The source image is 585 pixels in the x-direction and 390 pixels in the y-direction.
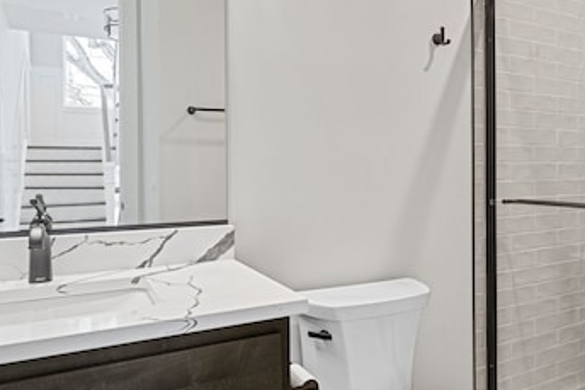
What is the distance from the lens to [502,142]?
200 cm

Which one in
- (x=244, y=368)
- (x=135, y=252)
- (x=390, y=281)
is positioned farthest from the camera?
(x=390, y=281)

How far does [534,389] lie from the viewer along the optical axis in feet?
6.85

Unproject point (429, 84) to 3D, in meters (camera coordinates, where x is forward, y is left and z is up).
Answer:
(1.88, -0.49, 0.40)

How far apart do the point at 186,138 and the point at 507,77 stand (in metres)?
1.24

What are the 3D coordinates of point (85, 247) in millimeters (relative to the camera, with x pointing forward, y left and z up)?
(1429, 493, -125)

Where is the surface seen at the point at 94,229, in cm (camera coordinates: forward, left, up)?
(145, 48, -8)

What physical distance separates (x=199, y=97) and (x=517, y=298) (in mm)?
1435

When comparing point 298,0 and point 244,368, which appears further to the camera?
point 298,0

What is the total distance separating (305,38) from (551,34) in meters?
1.01

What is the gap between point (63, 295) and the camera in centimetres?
127

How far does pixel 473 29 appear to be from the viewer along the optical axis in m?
1.97

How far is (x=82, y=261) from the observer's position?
1.42 metres

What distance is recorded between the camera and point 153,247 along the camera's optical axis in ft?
4.88

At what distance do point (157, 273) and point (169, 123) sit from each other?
41cm

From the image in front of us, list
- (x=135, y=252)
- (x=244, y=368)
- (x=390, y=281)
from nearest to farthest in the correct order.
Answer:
(x=244, y=368), (x=135, y=252), (x=390, y=281)

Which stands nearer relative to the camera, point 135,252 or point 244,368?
point 244,368

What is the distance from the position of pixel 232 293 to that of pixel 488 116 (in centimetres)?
131

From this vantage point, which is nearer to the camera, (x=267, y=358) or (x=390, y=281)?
(x=267, y=358)

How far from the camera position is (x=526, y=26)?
1946mm

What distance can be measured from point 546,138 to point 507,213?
13.1 inches

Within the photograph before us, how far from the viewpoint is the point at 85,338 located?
912mm

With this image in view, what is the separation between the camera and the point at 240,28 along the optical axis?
1.58 m
